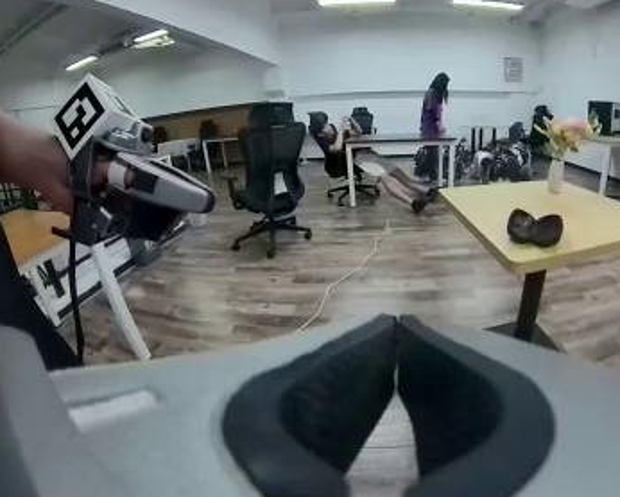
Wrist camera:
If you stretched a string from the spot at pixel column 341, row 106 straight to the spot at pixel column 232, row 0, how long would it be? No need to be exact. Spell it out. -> Ten feet
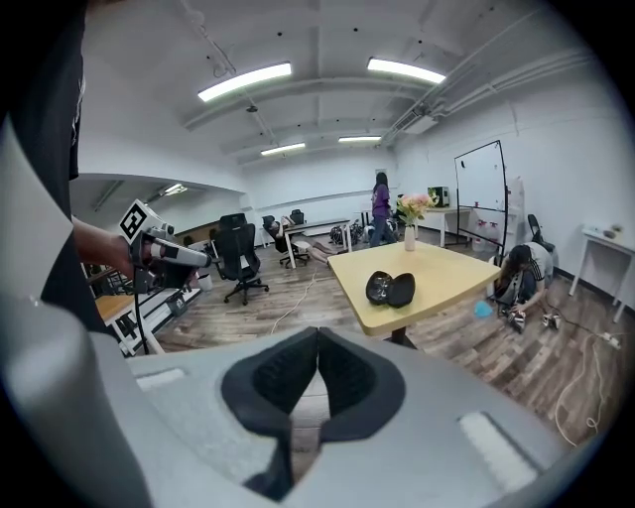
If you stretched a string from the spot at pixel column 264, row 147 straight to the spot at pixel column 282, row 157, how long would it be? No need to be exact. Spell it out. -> Three feet
